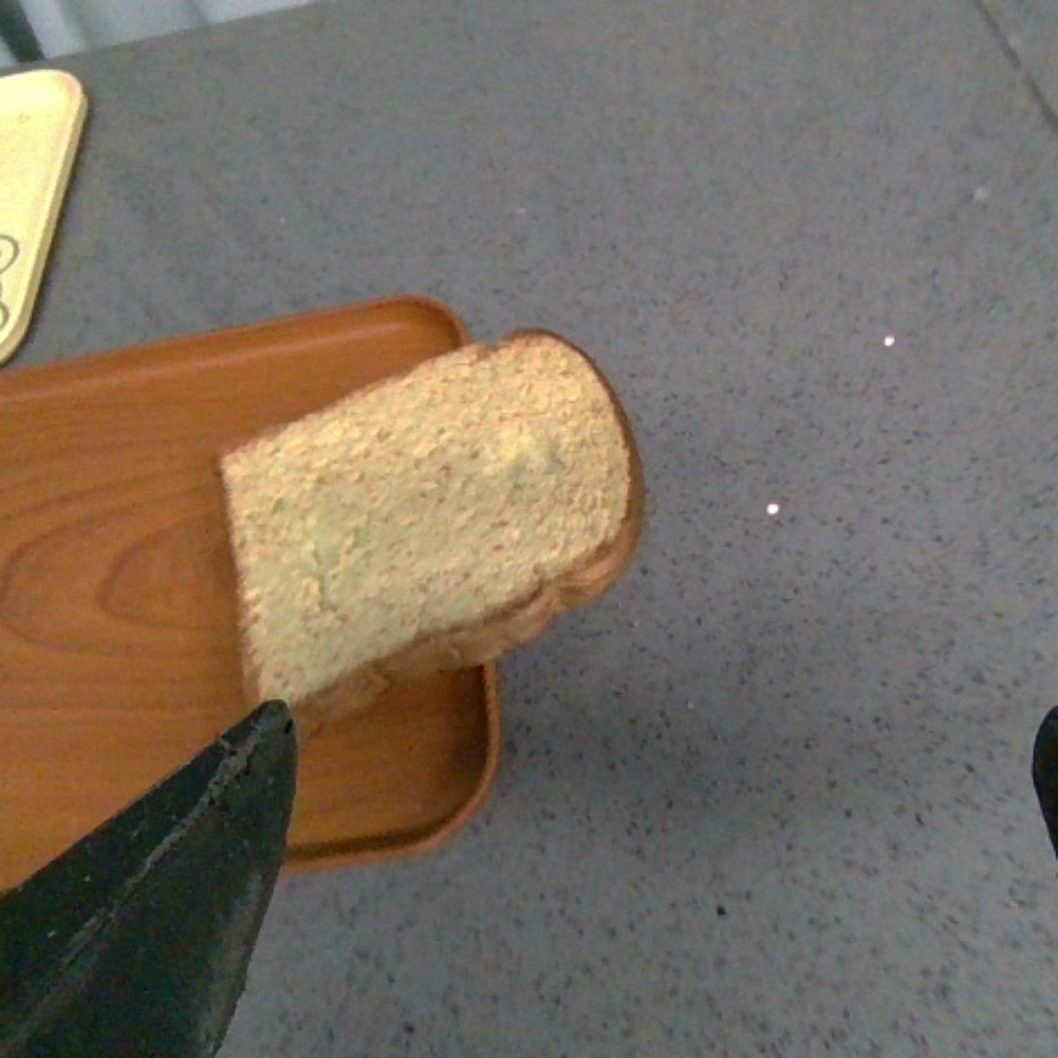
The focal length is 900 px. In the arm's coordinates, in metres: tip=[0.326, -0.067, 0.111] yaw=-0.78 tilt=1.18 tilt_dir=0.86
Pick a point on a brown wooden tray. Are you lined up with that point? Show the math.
Brown wooden tray: at (57, 608)
Where the gripper would land if it went straight down: (713, 1005)
Error right in the picture ≈ -0.231 m
Error up in the picture ≈ 0.131 m
Picture right, in the arm's axes = (cos(yaw), sin(yaw)) = (cos(-0.78), sin(-0.78)) = (0.711, -0.703)
Picture up, in the arm's axes = (-sin(yaw), cos(yaw)) = (0.703, 0.711)
Move = error right * picture right + error up * picture up = -0.231 * (0.711, -0.703) + 0.131 * (0.703, 0.711) = (-0.072, 0.256) m
Goal = tip + move = (0.326, -0.067) + (-0.072, 0.256) = (0.254, 0.189) m
Distance to move = sqrt((-0.072)^2 + 0.256^2) = 0.266 m
Lined up (within 0.02 m)? 0.266 >= 0.02, so no
